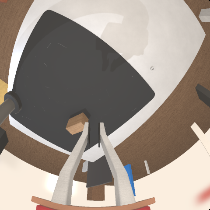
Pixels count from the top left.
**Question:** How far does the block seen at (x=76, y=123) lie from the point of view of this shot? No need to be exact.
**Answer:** 25 centimetres

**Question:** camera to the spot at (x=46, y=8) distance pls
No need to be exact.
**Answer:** 12 centimetres

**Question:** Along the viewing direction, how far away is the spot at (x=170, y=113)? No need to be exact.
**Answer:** 142 centimetres

